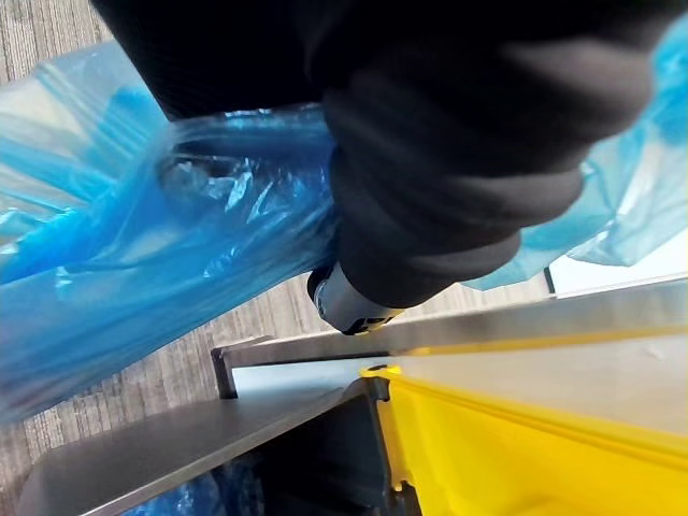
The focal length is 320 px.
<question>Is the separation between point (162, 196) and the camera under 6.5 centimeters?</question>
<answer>No</answer>
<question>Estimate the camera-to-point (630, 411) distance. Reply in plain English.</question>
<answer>The camera is 15.1 centimeters from point (630, 411).</answer>
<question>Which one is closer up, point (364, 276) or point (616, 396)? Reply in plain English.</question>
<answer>Point (364, 276) is the nearer one.</answer>
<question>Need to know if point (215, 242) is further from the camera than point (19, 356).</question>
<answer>No</answer>
